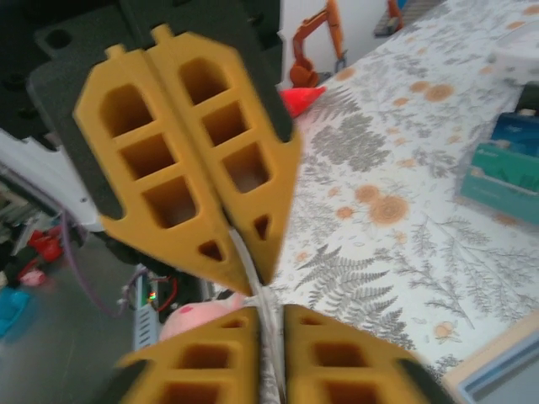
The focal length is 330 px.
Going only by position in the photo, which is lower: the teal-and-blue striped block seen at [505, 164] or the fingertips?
the fingertips

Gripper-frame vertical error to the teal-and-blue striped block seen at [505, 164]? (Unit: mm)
down by 38

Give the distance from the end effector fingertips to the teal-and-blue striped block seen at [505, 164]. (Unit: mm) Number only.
332

